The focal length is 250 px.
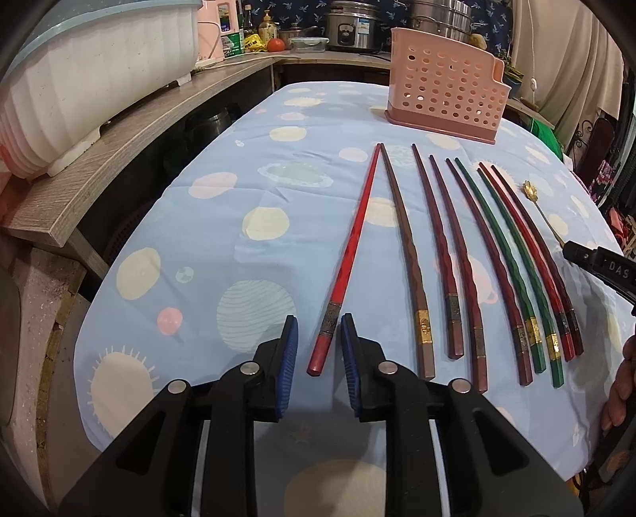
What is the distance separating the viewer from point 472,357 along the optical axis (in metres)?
0.112

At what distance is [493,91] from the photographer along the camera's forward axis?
220 mm

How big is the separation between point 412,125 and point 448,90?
79mm

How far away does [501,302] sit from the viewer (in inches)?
5.21

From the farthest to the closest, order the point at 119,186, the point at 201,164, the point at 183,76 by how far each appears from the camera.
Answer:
the point at 119,186 → the point at 183,76 → the point at 201,164

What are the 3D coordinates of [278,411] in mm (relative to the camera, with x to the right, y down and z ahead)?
(-12, 45, 61)

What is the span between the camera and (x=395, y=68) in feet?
0.796

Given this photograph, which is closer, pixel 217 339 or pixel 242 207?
pixel 217 339

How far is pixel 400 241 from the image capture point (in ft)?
0.542

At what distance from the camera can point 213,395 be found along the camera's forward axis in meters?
0.061

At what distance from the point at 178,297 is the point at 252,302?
53 mm

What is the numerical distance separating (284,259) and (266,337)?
5.2 cm

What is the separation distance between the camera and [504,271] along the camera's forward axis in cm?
14.2

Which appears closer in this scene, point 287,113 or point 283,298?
point 283,298

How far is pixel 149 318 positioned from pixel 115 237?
479 mm

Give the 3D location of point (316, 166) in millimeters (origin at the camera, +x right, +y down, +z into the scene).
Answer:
(-2, -87, 222)

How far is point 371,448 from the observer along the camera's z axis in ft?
0.292
